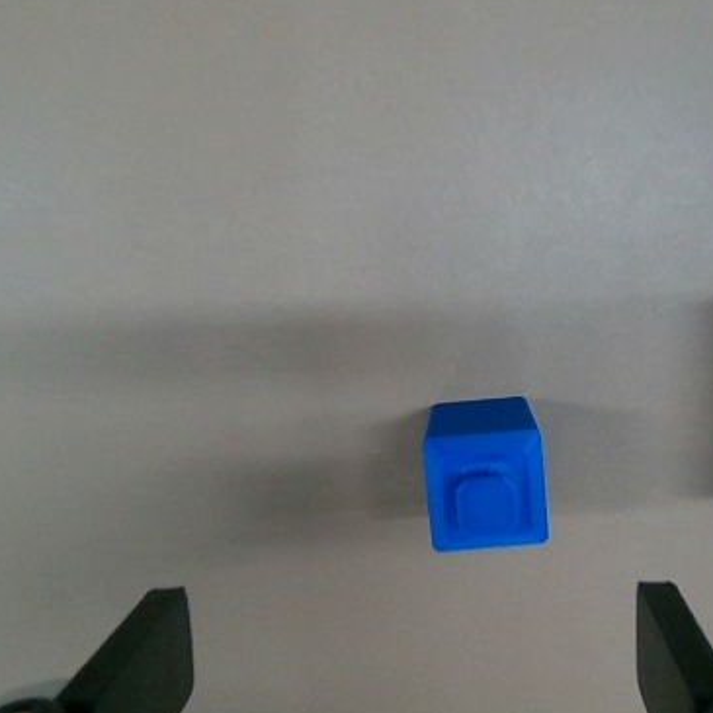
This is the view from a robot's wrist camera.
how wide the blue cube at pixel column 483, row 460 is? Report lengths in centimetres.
about 4.5 cm
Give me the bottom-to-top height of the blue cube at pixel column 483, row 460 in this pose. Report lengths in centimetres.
about 8.1 cm
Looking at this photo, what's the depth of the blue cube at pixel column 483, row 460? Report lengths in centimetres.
about 28.7 cm
